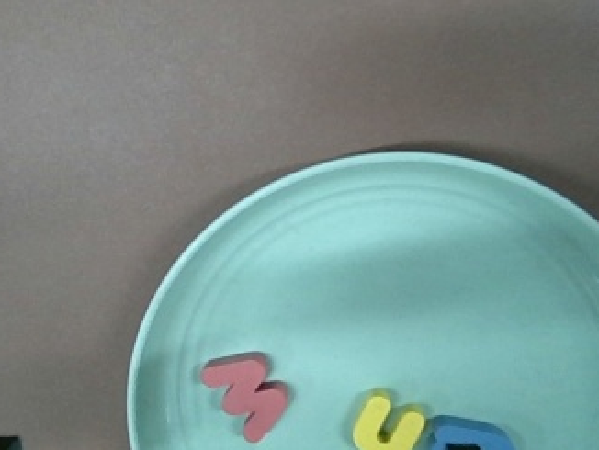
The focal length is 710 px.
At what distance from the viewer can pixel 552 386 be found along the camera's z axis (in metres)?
0.274

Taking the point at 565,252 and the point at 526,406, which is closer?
the point at 565,252

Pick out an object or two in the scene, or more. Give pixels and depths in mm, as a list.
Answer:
- green plate (570, 296): 263 mm

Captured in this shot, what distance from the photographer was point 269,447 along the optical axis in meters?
0.288

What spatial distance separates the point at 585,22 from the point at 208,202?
0.151 metres

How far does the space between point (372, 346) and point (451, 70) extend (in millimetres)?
108

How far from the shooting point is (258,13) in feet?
0.847

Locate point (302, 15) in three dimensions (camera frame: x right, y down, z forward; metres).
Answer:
(0.001, -0.076, 0.258)

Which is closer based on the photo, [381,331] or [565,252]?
[565,252]

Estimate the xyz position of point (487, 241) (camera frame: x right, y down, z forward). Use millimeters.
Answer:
(69, 6, 263)

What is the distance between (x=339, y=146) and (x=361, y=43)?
38mm

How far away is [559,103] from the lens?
25.8 cm

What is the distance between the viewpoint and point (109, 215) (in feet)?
0.910

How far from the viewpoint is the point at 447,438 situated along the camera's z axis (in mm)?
274

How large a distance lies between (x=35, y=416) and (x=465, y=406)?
0.578 ft

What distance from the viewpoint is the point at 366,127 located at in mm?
264

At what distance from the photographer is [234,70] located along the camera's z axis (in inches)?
10.35

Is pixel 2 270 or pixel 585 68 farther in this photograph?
pixel 2 270
